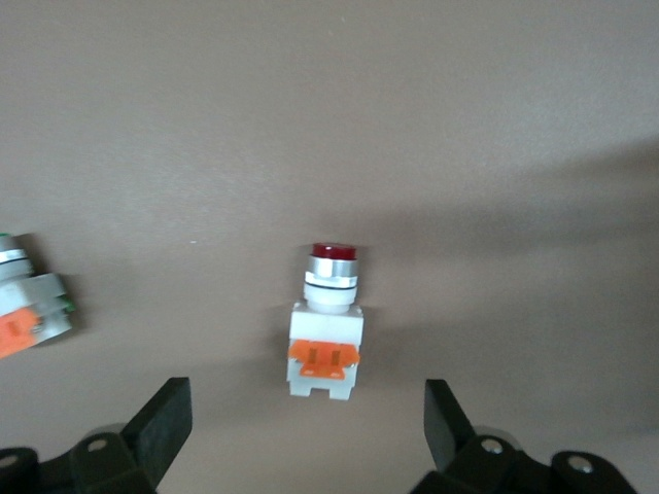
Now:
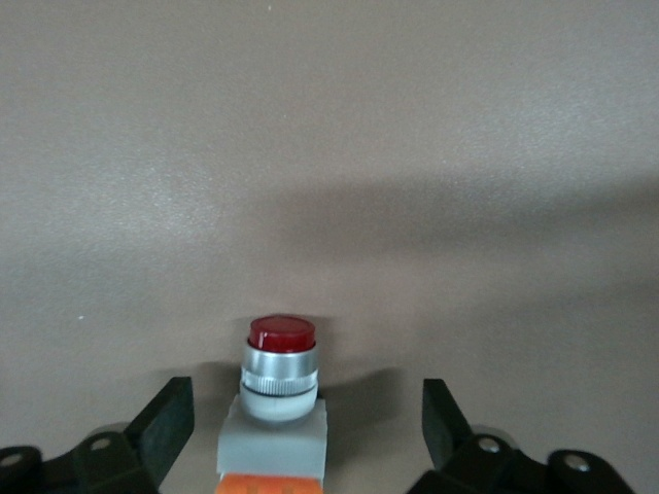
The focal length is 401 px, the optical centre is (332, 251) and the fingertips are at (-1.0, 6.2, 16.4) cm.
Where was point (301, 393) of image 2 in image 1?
[346, 288]
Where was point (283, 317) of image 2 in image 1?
[332, 244]
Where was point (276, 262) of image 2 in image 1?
[328, 212]
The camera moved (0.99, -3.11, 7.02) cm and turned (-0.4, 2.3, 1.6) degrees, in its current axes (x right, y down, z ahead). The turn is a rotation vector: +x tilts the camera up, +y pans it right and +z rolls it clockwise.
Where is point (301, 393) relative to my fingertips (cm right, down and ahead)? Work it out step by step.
Same point in image 1: (346, 288)
Lens distortion: small
Without the rotation = (346, 288) rotated by (0.4, -2.3, -1.6) degrees = (331, 285)
Shift in y = 285 - 393 = -108 px
Pixels from centre = 285 - 251 = 34 px
Depth = (focal length * move down - pixels from centre * move ahead) / shift = (401 * (-3.11) - 34 * 7.02) / (-108) = (-1247.11 - 238.68) / (-108) = -1485.79 / (-108) = 13.8 cm
Right of the camera = (x - centre x) * depth / focal length = (301 - 332) * 13.8 / 401 = -1.1 cm
Down from the camera = (y - centre y) * depth / focal length = (393 - 251) * 13.8 / 401 = 4.9 cm
From the fingertips = (right, down, depth) - fingertips = (-1.1, 4.9, 13.8) - (-1.0, 6.2, 16.4) = (-0.1, -1.3, -2.6) cm
Between the fingers? maybe
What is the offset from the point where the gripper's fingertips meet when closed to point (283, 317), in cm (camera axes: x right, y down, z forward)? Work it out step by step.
Same point in image 1: (332, 244)
Lens distortion: small
Without the rotation = (332, 244) rotated by (0.4, -2.3, -1.6) degrees = (316, 241)
Shift in y = 241 - 317 = -76 px
Pixels from centre = 241 - 251 = -10 px
Depth = (focal length * move down - pixels from centre * move ahead) / shift = (401 * (-3.11) - (-10) * 7.02) / (-76) = (-1247.11 - (-70.2)) / (-76) = -1176.91 / (-76) = 15.5 cm
Right of the camera = (x - centre x) * depth / focal length = (283 - 332) * 15.5 / 401 = -1.9 cm
Down from the camera = (y - centre y) * depth / focal length = (317 - 251) * 15.5 / 401 = 2.6 cm
From the fingertips = (right, down, depth) - fingertips = (-1.9, 2.6, 15.5) - (-1.0, 6.2, 16.4) = (-0.9, -3.6, -0.9) cm
Between the fingers? no
